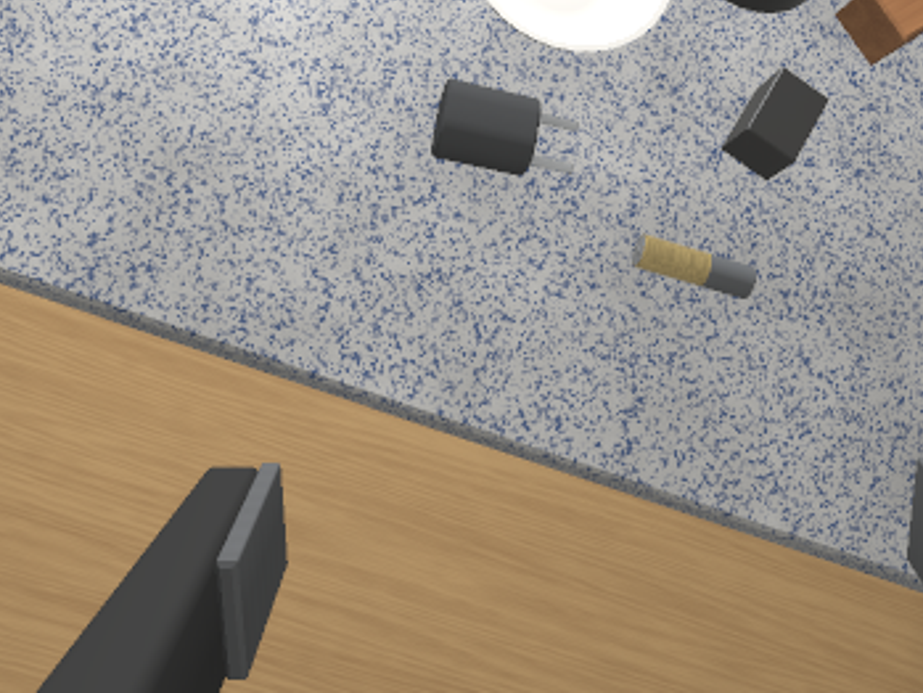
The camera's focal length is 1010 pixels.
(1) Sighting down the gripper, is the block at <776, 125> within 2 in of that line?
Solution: No
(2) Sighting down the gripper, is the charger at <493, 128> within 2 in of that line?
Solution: Yes
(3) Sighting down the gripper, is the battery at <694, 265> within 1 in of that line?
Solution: No
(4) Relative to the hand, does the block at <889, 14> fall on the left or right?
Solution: Right
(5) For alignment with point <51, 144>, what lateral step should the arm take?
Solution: Left 18.0 cm
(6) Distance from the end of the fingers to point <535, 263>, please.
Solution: 29.9 cm
